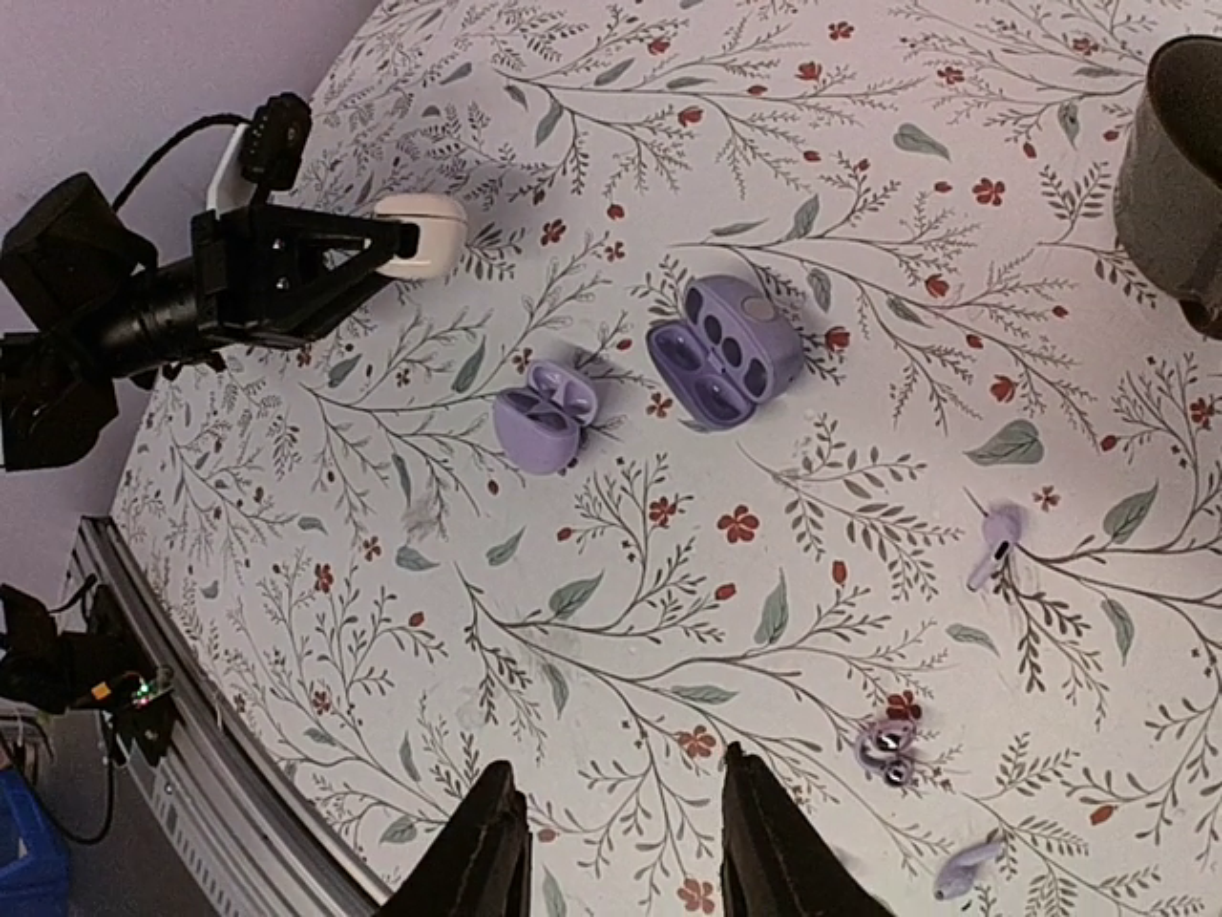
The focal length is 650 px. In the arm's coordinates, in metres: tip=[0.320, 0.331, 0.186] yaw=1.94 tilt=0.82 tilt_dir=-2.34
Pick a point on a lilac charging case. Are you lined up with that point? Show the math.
Lilac charging case: pixel (732, 354)
Where the gripper would land if lowered straight down: (796, 689)
Gap right in the image ≈ -0.012 m
Gap up in the image ≈ 0.139 m
Image right, in the arm's axes = (cos(yaw), sin(yaw)) = (cos(1.94), sin(1.94)) = (-0.361, 0.933)
Image up, in the arm's axes = (-sin(yaw), cos(yaw)) = (-0.933, -0.361)
Move = gap right × image right + gap up × image up = -0.012 × (-0.361, 0.933) + 0.139 × (-0.933, -0.361) = (-0.125, -0.061) m
New position = tip + move = (0.320, 0.331) + (-0.125, -0.061) = (0.195, 0.270) m
Distance to move = √((-0.125)² + (-0.061)²) = 0.139 m
Lined up (within 0.02 m)? 0.139 ≥ 0.02, so no
